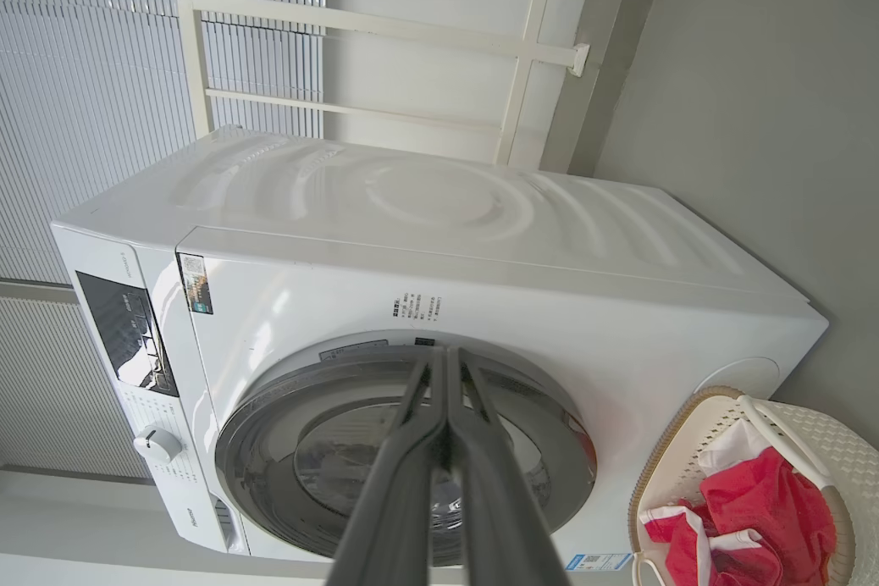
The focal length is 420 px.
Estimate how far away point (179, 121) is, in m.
1.324
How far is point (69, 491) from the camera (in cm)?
209.8
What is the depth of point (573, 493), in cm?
57.0
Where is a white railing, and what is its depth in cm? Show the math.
Position in the image: (522, 48)
Edge pixels: (186, 76), (527, 76)
Size in the image = 527 - 186 = 341 px
True size ≈ 90.2 cm
Distance from the camera = focal length · true size / size in the image = 420 · 90.2 / 341 = 111.1 cm
